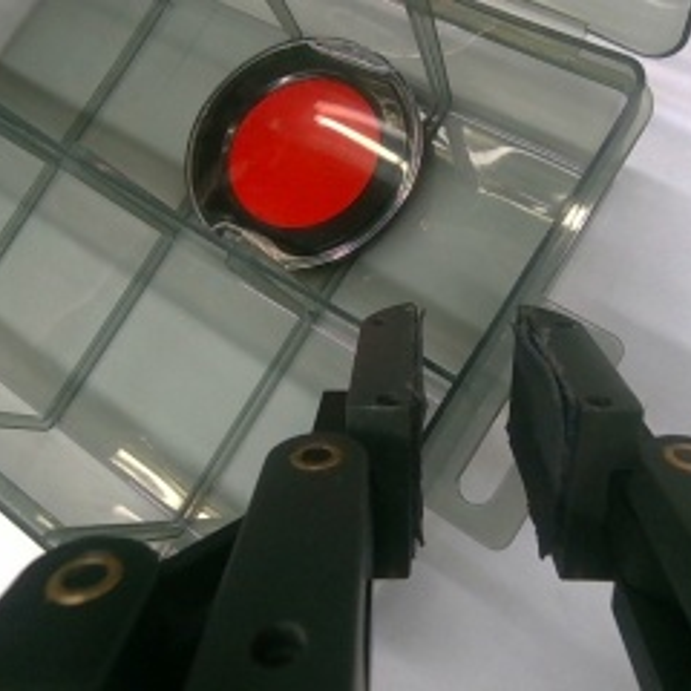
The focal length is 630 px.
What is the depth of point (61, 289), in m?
0.17
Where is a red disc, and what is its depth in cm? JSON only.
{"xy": [303, 145], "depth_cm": 15.5}
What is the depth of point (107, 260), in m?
0.17
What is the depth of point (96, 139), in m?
0.18
